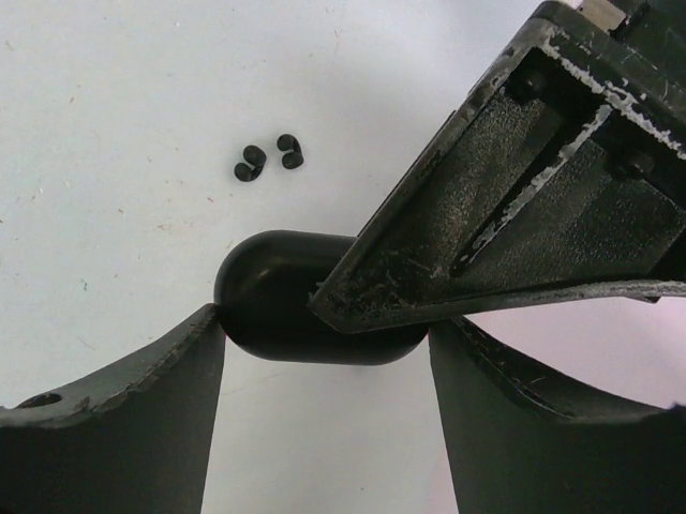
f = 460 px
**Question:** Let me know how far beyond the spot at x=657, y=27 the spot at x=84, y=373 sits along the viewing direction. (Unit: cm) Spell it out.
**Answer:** seventeen centimetres

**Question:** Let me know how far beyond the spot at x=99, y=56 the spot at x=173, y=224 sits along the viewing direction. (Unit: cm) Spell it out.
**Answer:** five centimetres

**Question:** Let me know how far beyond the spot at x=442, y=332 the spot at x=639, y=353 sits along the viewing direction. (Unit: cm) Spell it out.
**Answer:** forty-five centimetres

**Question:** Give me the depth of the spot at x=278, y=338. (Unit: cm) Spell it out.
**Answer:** thirteen centimetres

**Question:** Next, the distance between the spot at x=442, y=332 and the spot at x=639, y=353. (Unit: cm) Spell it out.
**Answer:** fifty-seven centimetres

